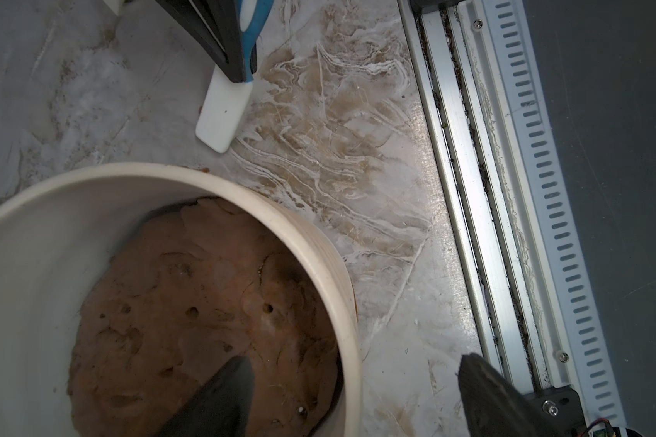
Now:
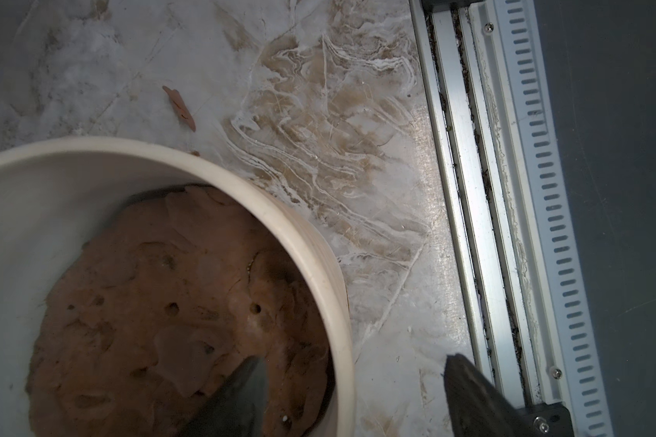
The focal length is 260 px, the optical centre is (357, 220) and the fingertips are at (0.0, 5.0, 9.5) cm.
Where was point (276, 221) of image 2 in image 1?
[281, 226]
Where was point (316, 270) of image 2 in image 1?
[319, 269]
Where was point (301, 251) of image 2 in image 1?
[305, 252]
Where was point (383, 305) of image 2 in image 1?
[390, 300]
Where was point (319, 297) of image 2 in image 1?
[324, 294]
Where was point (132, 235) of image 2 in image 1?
[153, 247]
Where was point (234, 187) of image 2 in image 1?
[241, 197]
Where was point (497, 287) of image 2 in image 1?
[500, 276]
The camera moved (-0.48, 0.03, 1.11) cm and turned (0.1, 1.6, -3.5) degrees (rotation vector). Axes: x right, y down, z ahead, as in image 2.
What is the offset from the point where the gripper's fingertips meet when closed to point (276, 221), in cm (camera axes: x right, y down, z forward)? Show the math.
Match in image 1: (281, 226)
Lens distortion: small
With the camera's turn undone = (281, 226) rotated by (-0.1, -1.6, 3.5) degrees = (273, 222)
Disparity in x = 273 - 276 = -3 px, too small to triangulate
Depth: about 10.6 cm
Right of the camera = (x - centre x) * depth / focal length = (276 - 357) * 10.6 / 260 = -3.3 cm
Down from the camera = (y - centre y) * depth / focal length = (221 - 220) * 10.6 / 260 = 0.0 cm
From the fingertips = (right, down, depth) - fingertips = (-3.3, 0.0, 10.6) - (0.0, 5.0, 9.5) = (-3.3, -5.0, 1.1) cm
Between the fingers? no
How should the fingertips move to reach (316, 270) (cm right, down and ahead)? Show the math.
Match in image 1: (319, 269)
Lens distortion: small
With the camera's turn undone = (319, 269) rotated by (-0.1, -1.6, 3.5) degrees = (309, 267)
Disparity in x = 309 - 316 = -7 px, too small to triangulate
Depth: about 10.6 cm
Right of the camera = (x - centre x) * depth / focal length = (316 - 357) * 10.6 / 260 = -1.7 cm
Down from the camera = (y - centre y) * depth / focal length = (270 - 220) * 10.6 / 260 = 2.0 cm
From the fingertips = (right, down, depth) - fingertips = (-1.7, 2.0, 10.6) - (0.0, 5.0, 9.5) = (-1.7, -3.0, 1.1) cm
Between the fingers? no
